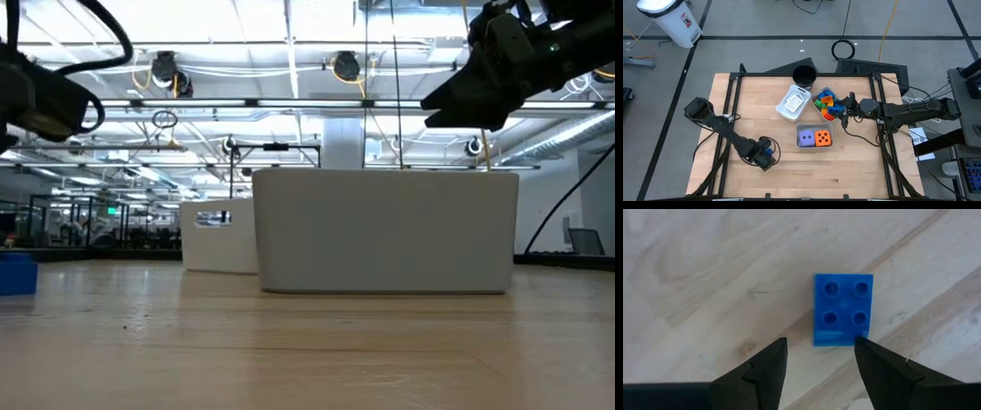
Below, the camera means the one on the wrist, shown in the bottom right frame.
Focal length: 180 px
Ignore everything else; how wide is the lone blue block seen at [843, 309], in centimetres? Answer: 3.2
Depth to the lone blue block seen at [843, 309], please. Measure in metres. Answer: 0.100
